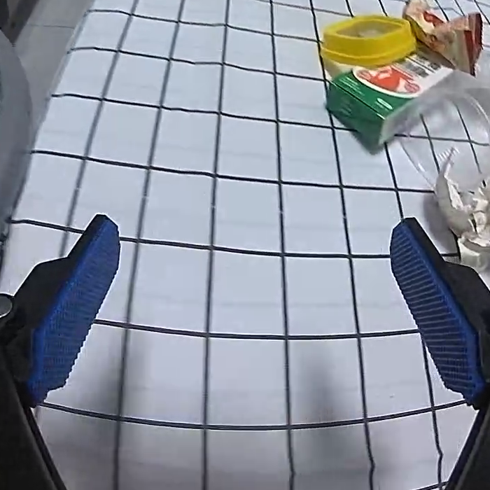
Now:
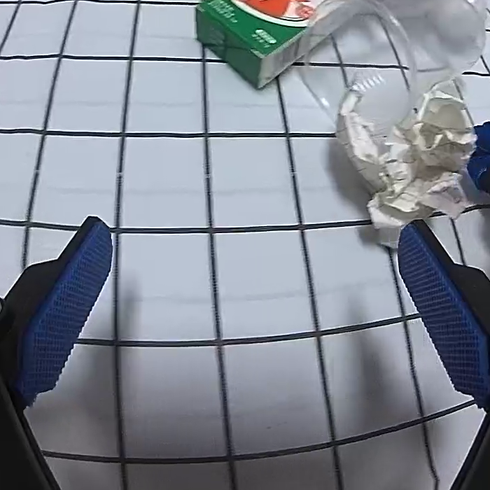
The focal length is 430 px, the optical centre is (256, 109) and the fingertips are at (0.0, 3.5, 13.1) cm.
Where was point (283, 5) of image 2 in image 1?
[395, 82]
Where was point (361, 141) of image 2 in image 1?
[454, 197]
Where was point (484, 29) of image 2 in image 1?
out of view
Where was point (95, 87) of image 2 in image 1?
[252, 142]
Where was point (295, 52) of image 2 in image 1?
[397, 123]
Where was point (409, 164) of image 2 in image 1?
[486, 213]
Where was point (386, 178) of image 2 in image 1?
[472, 222]
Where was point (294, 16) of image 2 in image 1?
[404, 90]
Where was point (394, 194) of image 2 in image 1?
[476, 234]
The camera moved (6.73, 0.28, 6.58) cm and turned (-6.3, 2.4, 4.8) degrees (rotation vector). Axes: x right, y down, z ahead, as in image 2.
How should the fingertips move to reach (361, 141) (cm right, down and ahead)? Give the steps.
In image 1: (454, 197)
Lens distortion: too large to triangulate
Depth by eye ~ 16.9 cm
Right of the camera = (x - centre x) * depth / focal length = (361 - 256) * 16.9 / 430 = 4.1 cm
Down from the camera = (y - centre y) * depth / focal length = (141 - 109) * 16.9 / 430 = 1.3 cm
From the fingertips = (right, down, depth) - fingertips = (4.1, 1.3, 16.9) - (0.0, 3.5, 13.1) = (4.1, -2.2, 3.8) cm
Between the fingers? no
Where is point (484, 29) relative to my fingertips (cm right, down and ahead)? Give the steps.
In image 1: out of view, so can't triangulate
Depth by eye ~ 25.8 cm
Right of the camera ~ 15.4 cm
Down from the camera ~ -5.4 cm
From the fingertips = (right, down, depth) - fingertips = (15.4, -5.4, 25.8) - (0.0, 3.5, 13.1) = (15.4, -8.9, 12.7) cm
Between the fingers? no
